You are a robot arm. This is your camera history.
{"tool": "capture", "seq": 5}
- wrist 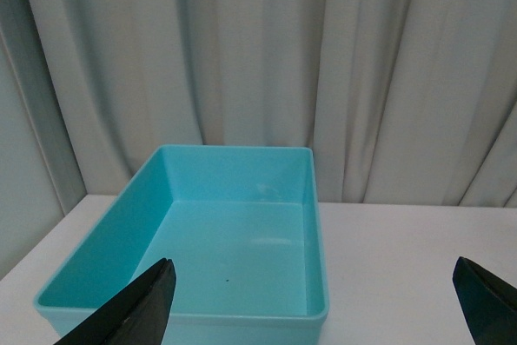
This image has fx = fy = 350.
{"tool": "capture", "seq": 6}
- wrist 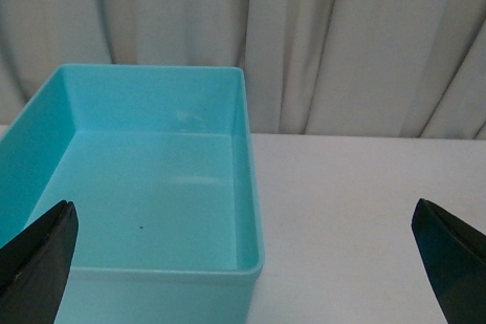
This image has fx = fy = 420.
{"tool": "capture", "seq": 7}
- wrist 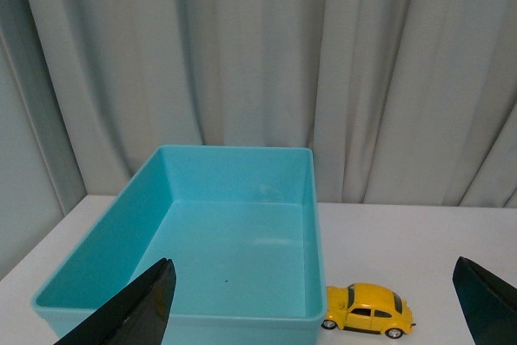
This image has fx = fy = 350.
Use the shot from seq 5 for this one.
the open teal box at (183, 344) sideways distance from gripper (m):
0.087 left
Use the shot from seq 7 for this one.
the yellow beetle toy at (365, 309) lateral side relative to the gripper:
right
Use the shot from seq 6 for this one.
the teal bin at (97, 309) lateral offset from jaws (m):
0.081 left
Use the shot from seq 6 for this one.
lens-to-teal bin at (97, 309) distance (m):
0.293
